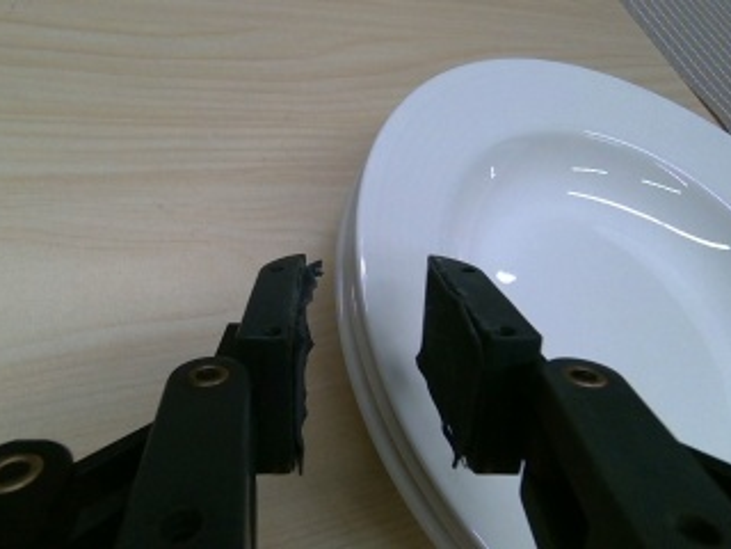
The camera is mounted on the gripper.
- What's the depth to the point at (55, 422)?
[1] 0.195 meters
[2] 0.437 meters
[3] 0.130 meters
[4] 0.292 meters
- 3
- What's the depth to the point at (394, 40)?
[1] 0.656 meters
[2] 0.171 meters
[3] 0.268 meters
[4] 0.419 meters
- 3
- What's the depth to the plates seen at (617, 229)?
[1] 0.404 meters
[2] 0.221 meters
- 2
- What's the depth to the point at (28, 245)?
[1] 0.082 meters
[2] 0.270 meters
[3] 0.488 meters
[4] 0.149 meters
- 4
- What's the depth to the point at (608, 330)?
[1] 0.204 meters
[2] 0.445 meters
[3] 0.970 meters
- 1
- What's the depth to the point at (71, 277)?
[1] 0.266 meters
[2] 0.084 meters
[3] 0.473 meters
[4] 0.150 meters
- 4
